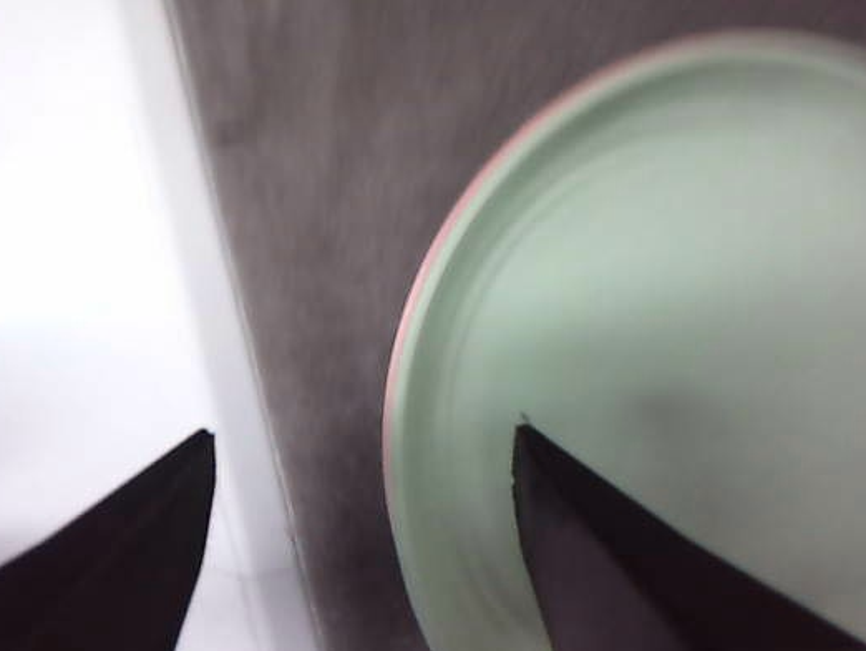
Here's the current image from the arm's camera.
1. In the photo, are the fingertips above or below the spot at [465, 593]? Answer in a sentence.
The fingertips appear above the spot at [465, 593] in the photo.
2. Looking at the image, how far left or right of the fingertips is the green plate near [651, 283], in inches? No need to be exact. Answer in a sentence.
The left/right displacement of the green plate near [651, 283] relative to the tool tip is 3 inches to the right.
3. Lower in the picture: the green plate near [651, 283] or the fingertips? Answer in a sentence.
The fingertips are lower in the picture.
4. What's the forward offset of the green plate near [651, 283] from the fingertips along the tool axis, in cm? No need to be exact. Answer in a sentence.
Moving straight along its axis, the tool tip reaches the level of the green plate near [651, 283] after 10 centimetres.
